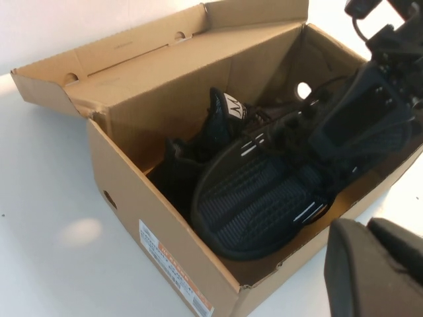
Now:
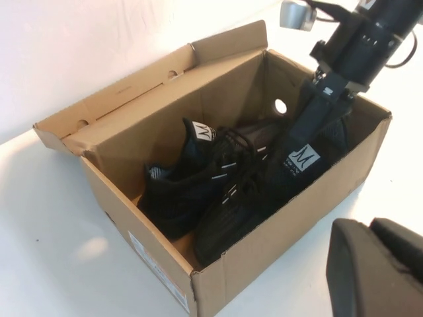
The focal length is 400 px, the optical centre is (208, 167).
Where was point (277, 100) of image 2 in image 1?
[301, 84]
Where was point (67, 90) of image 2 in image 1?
[53, 35]
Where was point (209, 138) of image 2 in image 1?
[240, 115]
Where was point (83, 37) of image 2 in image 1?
out of view
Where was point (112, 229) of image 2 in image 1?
[106, 211]
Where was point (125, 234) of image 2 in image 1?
[128, 220]
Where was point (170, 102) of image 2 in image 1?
[198, 66]
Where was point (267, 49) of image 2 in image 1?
[306, 22]
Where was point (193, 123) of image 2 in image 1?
[225, 95]
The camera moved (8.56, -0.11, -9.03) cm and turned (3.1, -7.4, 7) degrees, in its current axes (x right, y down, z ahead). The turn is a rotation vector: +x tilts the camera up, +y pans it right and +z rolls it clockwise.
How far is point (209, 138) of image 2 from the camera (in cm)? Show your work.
Same point in image 1: (240, 115)
Lens distortion: small
With the camera's turn undone = (240, 115) rotated by (-3.1, 7.4, -7) degrees = (287, 129)
Shift in x = 287 - 209 = 78 px
Pixels from centre = 287 - 208 = 79 px
Depth = (focal length * move right - pixels from centre * move ahead) / shift = (400 * 8.56 - 79 * (-9.03)) / 78 = (3424 - (-713.37)) / 78 = 4137.37 / 78 = 53.0 cm
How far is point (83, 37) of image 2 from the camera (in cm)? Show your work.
Same point in image 1: out of view, so can't triangulate
Depth by eye ≈ 70.1 cm
